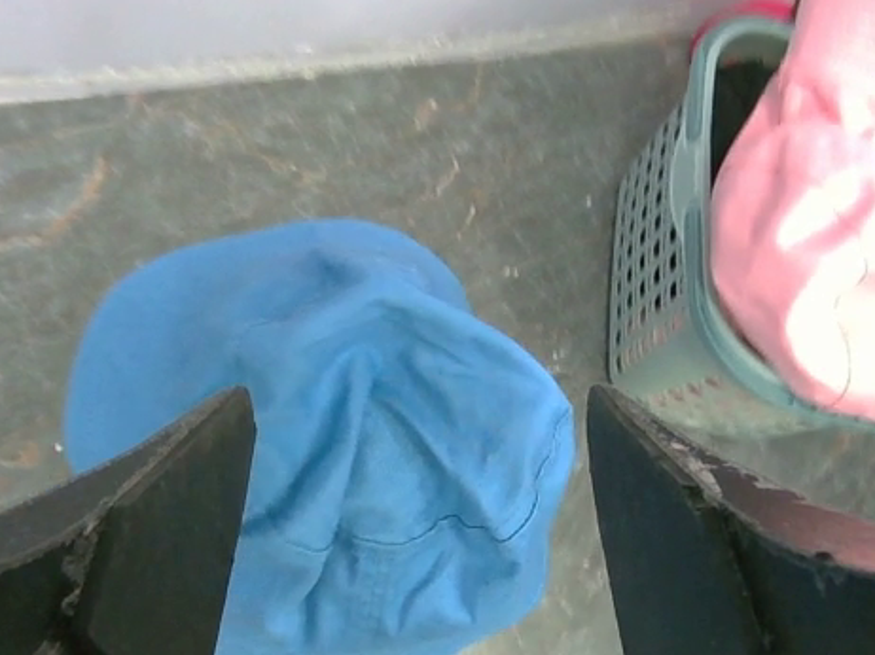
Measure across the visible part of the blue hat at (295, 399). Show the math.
Actual span: about 22.1 cm
Opposite edges: (185, 248), (471, 642)
Span in pixels = sqrt((471 - 185)^2 + (642 - 248)^2) = 487 px
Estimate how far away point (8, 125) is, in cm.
54.2
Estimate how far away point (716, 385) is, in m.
0.475
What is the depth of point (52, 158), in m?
0.542
